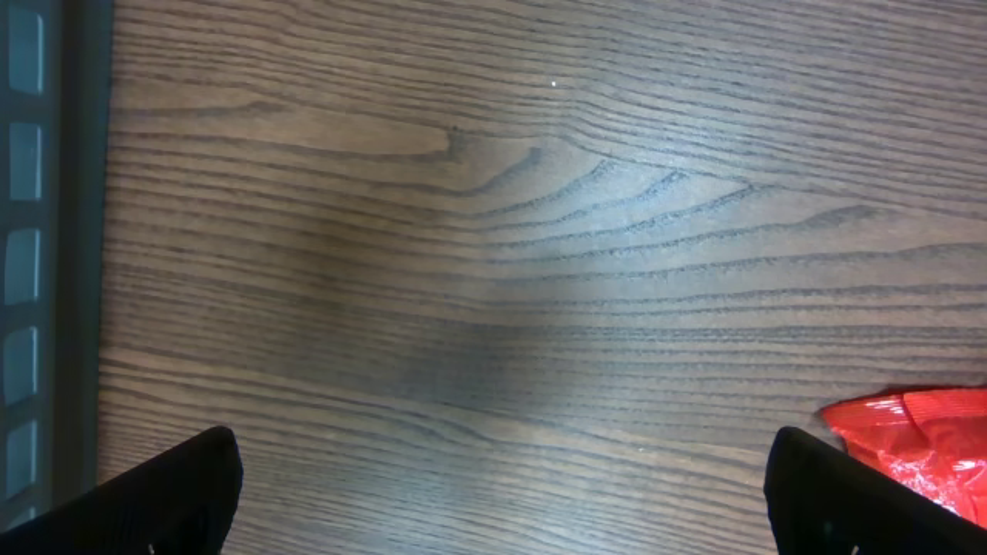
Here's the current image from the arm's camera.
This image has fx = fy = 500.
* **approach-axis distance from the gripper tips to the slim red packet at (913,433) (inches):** 4.1
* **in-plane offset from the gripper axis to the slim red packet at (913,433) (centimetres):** right 19.5; down 9.4
